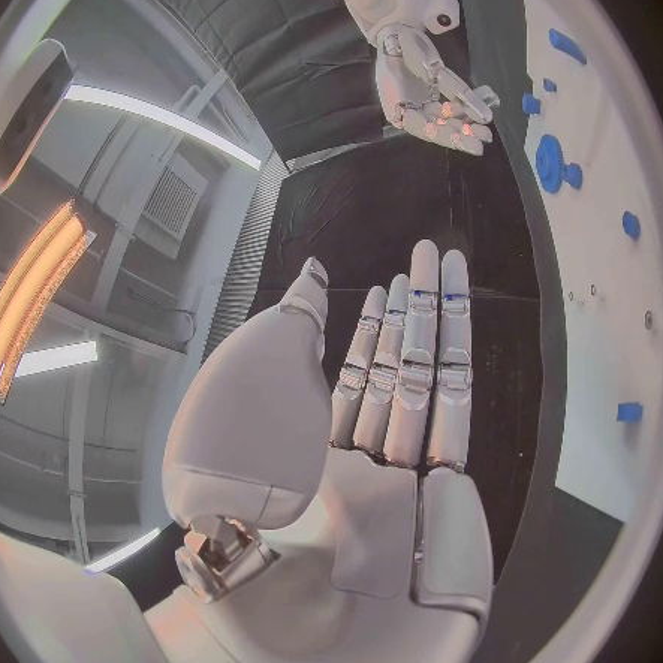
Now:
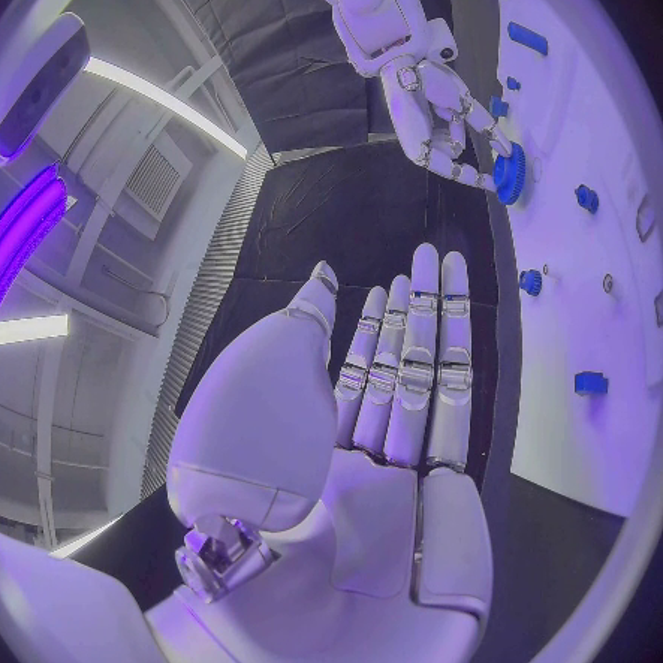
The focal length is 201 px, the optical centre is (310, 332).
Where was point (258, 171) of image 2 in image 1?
[274, 180]
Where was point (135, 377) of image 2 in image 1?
[165, 394]
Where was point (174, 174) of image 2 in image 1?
[190, 193]
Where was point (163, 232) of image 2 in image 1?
[184, 251]
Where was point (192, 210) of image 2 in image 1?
[211, 226]
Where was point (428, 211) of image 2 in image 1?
[452, 206]
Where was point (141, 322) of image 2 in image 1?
[168, 340]
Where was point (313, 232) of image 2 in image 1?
[336, 238]
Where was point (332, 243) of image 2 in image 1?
[356, 248]
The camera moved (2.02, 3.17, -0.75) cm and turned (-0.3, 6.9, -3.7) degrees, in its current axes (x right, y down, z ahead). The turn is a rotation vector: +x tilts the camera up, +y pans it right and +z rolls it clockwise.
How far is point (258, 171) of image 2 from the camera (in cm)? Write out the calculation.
Match in image 1: (274, 180)
Lens distortion: too large to triangulate
Depth by eye ~ 153.4 cm
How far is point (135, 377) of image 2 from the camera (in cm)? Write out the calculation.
Match in image 1: (165, 394)
Lens distortion: too large to triangulate
Depth by eye ~ 137.2 cm
